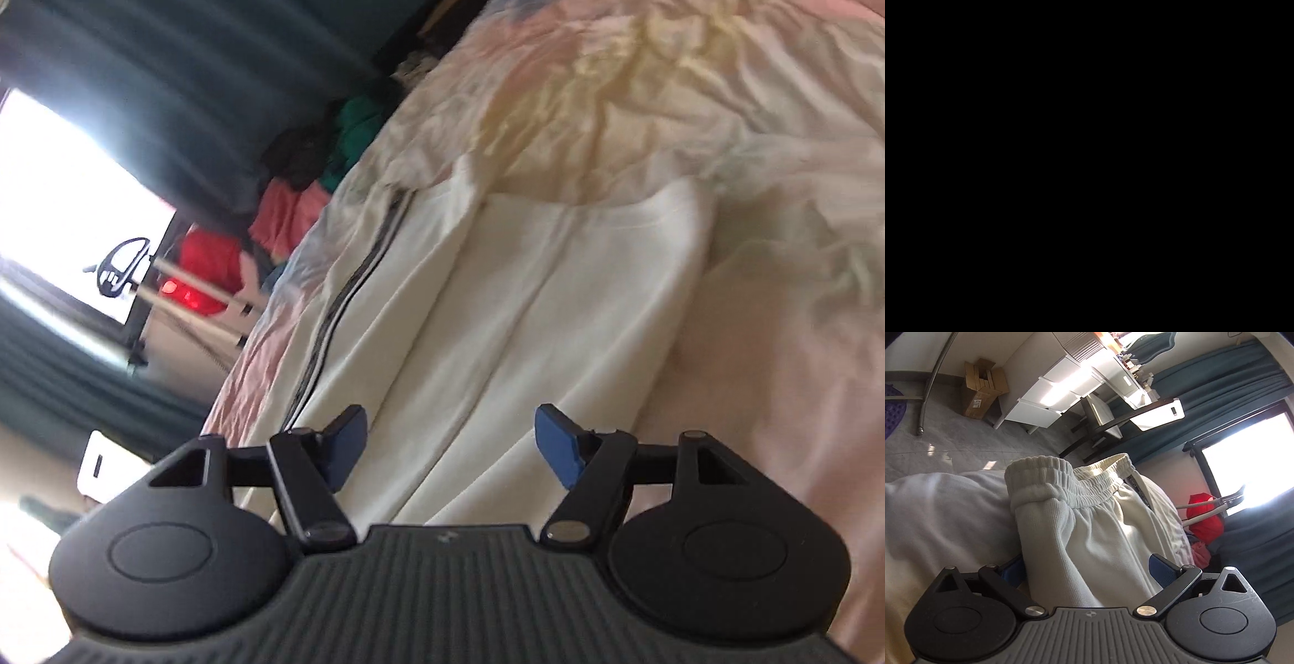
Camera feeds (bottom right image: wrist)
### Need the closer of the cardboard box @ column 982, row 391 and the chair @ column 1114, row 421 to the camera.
The closer one is the cardboard box.

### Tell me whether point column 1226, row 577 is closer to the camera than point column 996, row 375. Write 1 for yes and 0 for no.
1

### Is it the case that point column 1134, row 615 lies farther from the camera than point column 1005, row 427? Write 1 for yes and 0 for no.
0

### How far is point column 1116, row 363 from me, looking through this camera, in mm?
Roughly 782 mm from the viewpoint.

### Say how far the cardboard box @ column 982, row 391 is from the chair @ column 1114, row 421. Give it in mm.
Just about 829 mm.

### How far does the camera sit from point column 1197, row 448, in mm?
Around 1575 mm.

